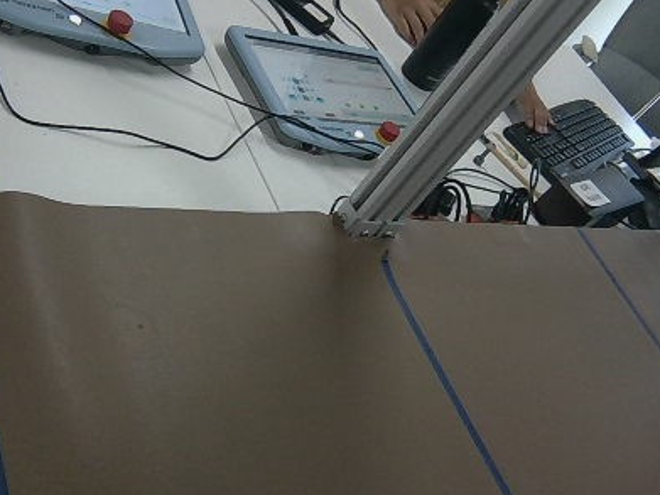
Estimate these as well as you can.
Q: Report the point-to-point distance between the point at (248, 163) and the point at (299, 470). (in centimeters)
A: around 46.7 centimetres
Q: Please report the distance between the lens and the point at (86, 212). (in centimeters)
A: around 60.7 centimetres
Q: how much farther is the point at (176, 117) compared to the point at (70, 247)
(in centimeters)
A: around 34.7 centimetres
